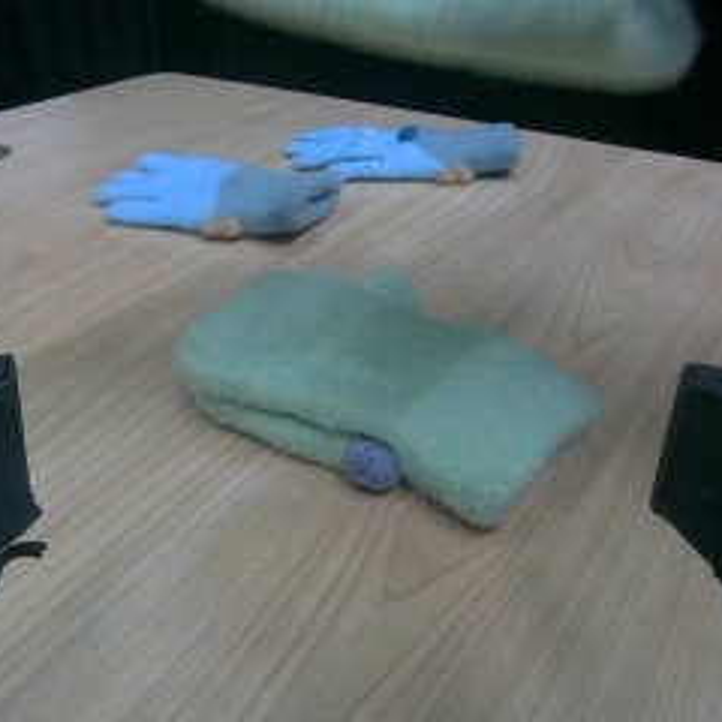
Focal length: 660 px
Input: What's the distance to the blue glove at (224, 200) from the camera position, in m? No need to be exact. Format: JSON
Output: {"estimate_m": 0.32}
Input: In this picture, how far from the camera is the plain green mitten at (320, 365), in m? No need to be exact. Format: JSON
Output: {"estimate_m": 0.19}
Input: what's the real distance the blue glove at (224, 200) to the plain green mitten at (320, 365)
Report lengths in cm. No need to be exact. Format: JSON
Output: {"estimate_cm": 16}
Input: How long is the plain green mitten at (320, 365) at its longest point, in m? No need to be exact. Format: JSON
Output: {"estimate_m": 0.11}
